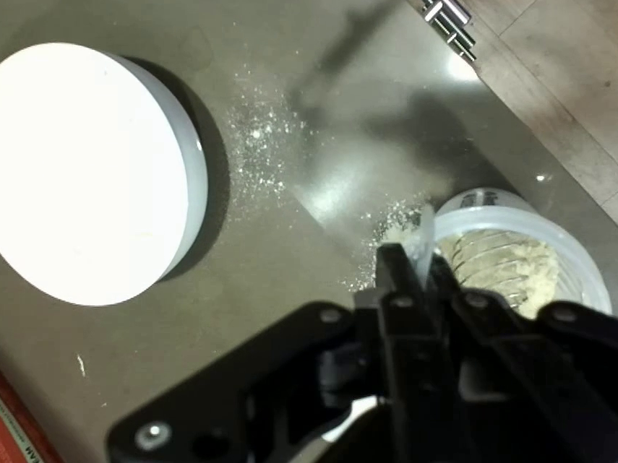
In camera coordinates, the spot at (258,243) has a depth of 38 centimetres.
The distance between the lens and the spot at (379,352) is 12 centimetres.
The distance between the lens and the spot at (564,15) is 107 centimetres.
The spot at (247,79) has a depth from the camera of 35 centimetres.
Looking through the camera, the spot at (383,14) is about 32 centimetres away.
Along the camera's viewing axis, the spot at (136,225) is 35 centimetres out.
